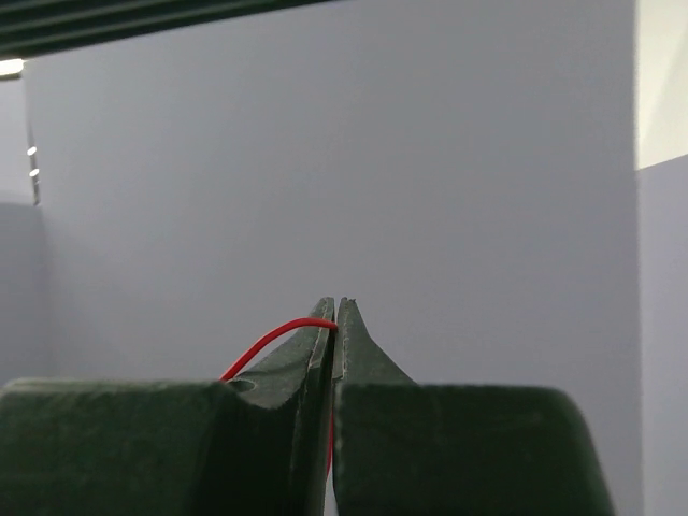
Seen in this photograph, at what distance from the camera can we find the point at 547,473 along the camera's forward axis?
0.03 metres

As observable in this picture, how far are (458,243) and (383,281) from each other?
0.466 ft

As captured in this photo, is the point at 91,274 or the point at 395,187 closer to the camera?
the point at 395,187

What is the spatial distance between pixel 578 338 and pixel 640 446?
0.20 meters

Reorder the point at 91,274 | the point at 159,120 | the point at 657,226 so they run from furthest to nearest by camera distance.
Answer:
the point at 91,274, the point at 159,120, the point at 657,226

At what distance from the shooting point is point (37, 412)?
0.03 meters

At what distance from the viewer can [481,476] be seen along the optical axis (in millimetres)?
29

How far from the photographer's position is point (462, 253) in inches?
27.64

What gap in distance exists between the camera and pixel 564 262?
667 mm

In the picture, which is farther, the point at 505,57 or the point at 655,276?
the point at 505,57

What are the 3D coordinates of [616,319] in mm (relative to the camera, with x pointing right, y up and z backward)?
(417, -101, -661)

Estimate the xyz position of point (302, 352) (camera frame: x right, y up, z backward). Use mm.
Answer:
(-11, -22, -95)

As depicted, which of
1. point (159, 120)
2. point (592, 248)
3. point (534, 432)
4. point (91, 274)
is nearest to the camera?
point (534, 432)

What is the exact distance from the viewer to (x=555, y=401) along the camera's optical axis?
32 mm

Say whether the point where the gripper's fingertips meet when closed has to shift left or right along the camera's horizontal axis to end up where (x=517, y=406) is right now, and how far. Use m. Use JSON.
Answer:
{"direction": "right", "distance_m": 0.018}

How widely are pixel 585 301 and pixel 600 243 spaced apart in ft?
0.31

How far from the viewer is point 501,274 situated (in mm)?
692

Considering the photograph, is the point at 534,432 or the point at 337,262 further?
the point at 337,262

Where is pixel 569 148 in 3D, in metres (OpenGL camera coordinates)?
(0.334, 0.165, -0.646)

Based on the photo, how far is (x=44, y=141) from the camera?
854 mm

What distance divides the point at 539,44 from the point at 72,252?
94.1 centimetres

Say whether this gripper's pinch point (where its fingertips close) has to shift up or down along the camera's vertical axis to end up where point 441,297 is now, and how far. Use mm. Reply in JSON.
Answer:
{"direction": "down", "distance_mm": 51}

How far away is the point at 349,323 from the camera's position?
0.12m

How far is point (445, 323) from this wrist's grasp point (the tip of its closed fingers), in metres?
0.60

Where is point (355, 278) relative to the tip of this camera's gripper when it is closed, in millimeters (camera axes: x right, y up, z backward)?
(11, -22, -595)

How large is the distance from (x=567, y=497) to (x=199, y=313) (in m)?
0.84

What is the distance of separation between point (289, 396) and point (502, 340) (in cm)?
69.3
